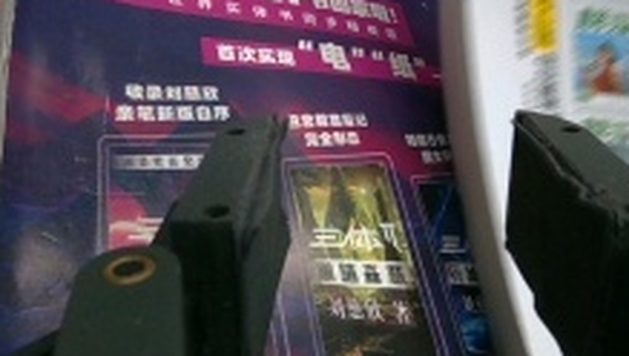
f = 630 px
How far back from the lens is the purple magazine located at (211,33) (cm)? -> The purple magazine located at (211,33) sits about 18.1 centimeters away.
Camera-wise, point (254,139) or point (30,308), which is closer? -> Should be point (254,139).
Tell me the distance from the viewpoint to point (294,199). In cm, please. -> About 16.5 centimeters from the camera.
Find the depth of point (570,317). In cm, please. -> Around 8.0 centimeters.
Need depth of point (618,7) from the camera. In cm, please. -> 18.6 centimeters.
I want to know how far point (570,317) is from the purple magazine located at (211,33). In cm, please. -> Estimated: 13.3 centimeters.
